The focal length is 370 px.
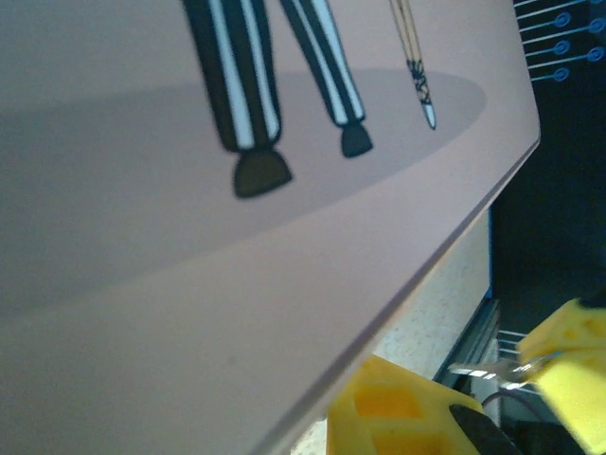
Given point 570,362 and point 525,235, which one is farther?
point 525,235

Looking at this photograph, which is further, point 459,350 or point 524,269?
point 524,269

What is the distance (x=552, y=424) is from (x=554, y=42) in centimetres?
51.2

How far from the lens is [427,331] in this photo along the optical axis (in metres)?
0.38

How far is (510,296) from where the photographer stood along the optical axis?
649mm

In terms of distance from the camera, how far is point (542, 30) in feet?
1.77

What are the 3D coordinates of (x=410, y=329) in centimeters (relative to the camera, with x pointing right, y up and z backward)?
(10.1, -9.6, -34.6)

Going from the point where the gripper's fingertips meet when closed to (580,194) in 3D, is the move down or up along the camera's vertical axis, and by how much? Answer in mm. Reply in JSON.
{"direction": "up", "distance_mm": 83}

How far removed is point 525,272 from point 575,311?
0.54 m

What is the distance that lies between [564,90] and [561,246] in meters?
0.24

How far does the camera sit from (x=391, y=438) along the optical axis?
0.188 ft

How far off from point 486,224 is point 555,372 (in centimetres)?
48.2

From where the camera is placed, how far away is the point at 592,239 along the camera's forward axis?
22.02 inches

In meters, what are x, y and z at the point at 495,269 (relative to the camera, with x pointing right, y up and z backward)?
(0.345, -0.076, -0.656)

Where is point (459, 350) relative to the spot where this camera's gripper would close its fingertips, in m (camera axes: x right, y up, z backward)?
(0.209, -0.131, -0.398)

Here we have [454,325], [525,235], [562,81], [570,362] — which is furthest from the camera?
[525,235]

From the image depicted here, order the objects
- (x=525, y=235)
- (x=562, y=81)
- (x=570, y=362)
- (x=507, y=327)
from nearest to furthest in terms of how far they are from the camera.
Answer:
(x=570, y=362) → (x=562, y=81) → (x=525, y=235) → (x=507, y=327)

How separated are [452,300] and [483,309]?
215mm

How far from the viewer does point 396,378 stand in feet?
0.23

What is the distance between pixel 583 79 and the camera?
524 millimetres

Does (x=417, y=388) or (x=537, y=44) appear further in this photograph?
(x=537, y=44)

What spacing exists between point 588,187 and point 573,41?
21.2 cm

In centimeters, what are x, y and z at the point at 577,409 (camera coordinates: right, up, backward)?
(10.3, -6.9, -13.8)

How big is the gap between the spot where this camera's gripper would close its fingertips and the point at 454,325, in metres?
0.42

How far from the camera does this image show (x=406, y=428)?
0.06m

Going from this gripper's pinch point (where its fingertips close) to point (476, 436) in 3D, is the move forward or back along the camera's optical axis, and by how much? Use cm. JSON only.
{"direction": "back", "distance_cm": 3.8}

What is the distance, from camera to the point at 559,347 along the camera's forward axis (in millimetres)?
142
